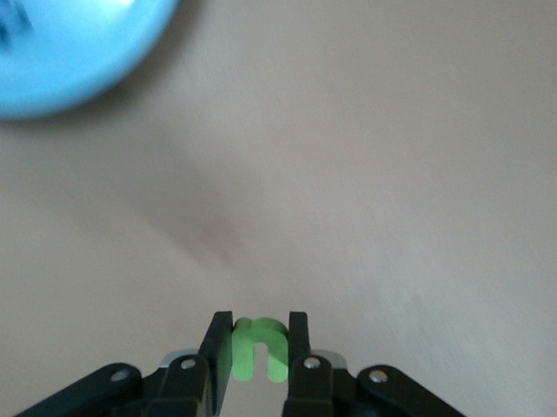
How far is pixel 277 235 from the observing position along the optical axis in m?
0.231

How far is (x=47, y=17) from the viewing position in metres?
0.207

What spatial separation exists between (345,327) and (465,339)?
0.080 meters

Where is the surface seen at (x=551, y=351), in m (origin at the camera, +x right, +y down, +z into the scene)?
(0.180, 0.095, 0.251)

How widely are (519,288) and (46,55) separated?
1.028ft

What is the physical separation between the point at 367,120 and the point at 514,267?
0.133 metres

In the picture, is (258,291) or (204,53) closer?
(204,53)

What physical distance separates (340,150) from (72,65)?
0.509 feet

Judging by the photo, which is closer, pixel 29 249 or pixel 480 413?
pixel 29 249

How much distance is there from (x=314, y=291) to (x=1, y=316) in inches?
7.43

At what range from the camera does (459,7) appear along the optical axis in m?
0.217

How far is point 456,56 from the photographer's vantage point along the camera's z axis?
0.723 ft

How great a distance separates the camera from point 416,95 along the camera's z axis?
0.731ft

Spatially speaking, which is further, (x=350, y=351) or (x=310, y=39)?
(x=350, y=351)

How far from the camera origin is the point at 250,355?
154 mm

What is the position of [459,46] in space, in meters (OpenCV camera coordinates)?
(0.105, -0.094, 0.220)

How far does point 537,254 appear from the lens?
24.0 cm

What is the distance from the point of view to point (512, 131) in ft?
0.748

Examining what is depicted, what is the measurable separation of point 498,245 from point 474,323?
5.2 centimetres

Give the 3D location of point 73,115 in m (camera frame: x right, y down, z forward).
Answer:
(-0.116, -0.052, 0.216)

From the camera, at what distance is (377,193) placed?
0.755ft
